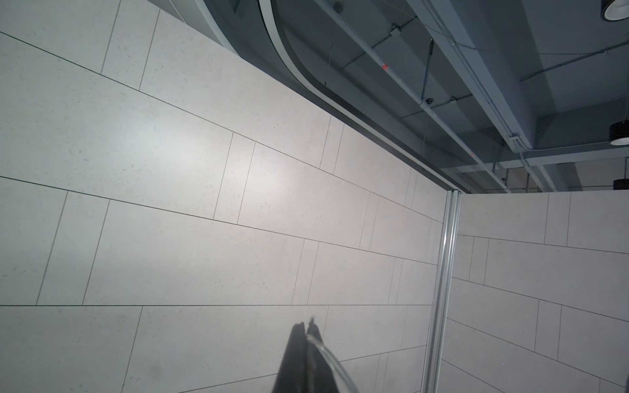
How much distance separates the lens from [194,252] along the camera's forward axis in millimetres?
333

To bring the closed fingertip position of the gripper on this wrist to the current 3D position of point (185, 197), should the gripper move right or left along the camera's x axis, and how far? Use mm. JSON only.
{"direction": "left", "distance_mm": 178}

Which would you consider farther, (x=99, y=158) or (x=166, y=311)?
(x=166, y=311)

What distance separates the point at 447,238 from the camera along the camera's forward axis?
732 millimetres

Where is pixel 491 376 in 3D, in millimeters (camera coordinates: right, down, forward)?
(506, 436, 598)

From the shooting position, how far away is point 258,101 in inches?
14.54

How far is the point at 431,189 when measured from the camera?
0.657 m

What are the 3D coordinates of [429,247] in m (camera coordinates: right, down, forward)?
(0.367, 0.119, 0.652)

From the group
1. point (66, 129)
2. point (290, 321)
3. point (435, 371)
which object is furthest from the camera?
point (435, 371)

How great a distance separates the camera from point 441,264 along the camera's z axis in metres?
0.712

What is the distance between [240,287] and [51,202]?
257 mm

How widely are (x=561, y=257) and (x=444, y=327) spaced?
35.1 cm

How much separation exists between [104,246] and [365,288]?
48.1cm

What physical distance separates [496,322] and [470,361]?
5.26 inches

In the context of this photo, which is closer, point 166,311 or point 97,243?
point 97,243

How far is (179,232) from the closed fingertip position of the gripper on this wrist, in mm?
294

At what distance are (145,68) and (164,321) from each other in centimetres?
33.0

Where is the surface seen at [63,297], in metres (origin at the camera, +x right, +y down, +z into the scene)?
(-0.295, 0.104, 0.266)

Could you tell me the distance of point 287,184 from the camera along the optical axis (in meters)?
0.402

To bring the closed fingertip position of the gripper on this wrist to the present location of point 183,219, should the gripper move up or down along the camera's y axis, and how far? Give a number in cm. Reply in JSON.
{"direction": "up", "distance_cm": 3.1}

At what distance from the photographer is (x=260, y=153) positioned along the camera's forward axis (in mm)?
375

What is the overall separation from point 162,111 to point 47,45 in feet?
0.395

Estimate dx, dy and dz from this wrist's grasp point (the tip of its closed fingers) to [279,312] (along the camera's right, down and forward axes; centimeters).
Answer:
(-4.9, 13.4, 30.8)

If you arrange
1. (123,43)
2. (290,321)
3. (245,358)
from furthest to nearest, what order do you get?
(290,321) → (245,358) → (123,43)

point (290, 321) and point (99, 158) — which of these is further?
point (290, 321)

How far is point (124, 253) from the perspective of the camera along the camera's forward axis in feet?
0.960

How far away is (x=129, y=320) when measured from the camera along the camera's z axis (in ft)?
0.976
